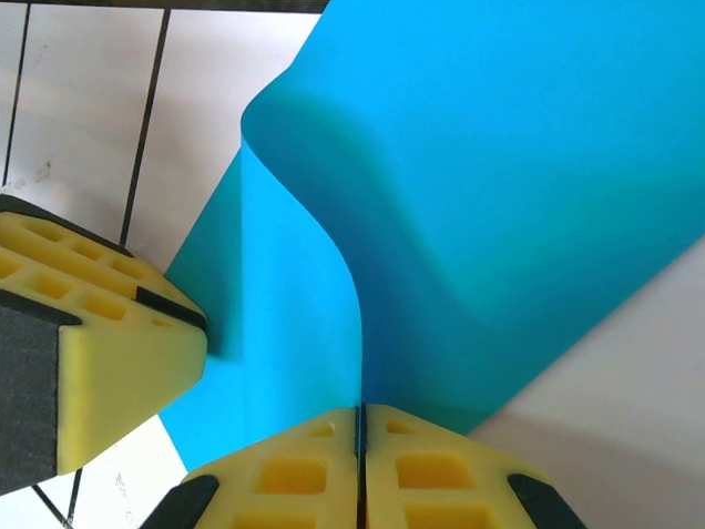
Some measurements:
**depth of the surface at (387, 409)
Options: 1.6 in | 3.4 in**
3.4 in

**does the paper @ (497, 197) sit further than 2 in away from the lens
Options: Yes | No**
Yes

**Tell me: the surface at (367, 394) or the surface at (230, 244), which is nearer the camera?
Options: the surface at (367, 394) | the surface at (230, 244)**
the surface at (367, 394)

